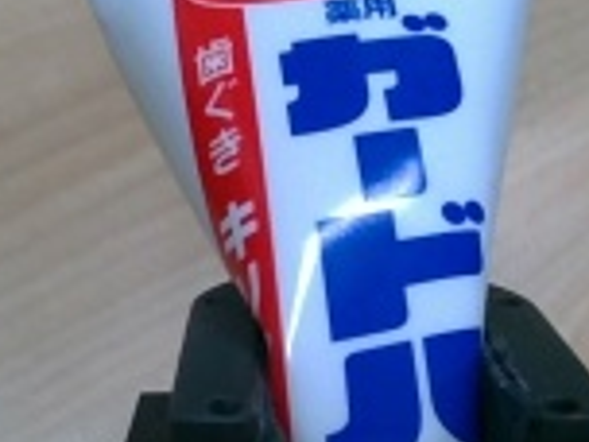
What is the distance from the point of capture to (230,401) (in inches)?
3.06

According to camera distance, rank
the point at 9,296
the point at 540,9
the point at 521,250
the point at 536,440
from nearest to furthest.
the point at 536,440 < the point at 9,296 < the point at 521,250 < the point at 540,9

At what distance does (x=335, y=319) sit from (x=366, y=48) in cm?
2.8

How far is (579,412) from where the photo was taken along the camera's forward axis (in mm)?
76

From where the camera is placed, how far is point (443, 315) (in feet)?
0.29

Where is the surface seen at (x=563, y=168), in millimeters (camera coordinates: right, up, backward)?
(74, 14, -237)

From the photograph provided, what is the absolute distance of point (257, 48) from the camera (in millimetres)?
90

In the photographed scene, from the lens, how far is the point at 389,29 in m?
0.09

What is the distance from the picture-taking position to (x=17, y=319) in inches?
7.76

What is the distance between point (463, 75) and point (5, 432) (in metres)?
0.14

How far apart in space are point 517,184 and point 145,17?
0.523 ft

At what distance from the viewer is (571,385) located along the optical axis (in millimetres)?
80

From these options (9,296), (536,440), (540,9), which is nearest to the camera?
(536,440)

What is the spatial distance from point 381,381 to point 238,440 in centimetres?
1.8

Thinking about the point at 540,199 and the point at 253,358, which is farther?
the point at 540,199

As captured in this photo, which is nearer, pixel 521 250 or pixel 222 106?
pixel 222 106

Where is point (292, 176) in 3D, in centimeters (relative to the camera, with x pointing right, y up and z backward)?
(0.0, 0.4, -8.8)

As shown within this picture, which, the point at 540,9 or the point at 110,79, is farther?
the point at 540,9

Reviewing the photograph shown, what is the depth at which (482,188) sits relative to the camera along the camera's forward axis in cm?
9.1

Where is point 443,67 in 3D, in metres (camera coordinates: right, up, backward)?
(0.015, 0.016, -0.090)

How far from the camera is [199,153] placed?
0.09m

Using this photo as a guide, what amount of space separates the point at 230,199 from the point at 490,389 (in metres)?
0.03
